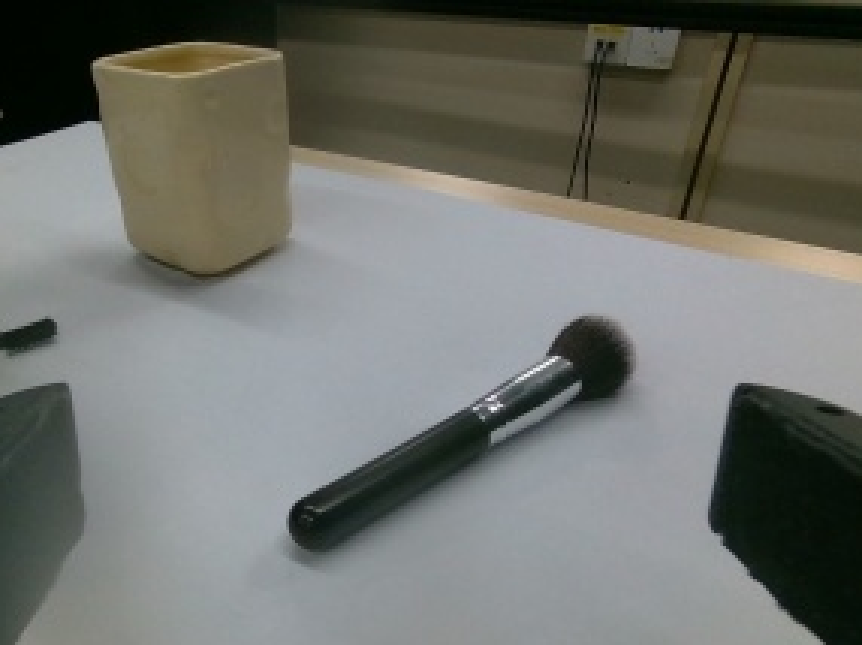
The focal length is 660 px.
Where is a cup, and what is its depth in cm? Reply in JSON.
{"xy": [194, 100], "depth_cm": 31.0}
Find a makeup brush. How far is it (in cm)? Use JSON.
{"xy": [583, 369], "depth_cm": 26.2}
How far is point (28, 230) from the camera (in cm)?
43.3
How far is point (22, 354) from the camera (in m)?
0.307
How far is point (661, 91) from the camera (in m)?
1.298
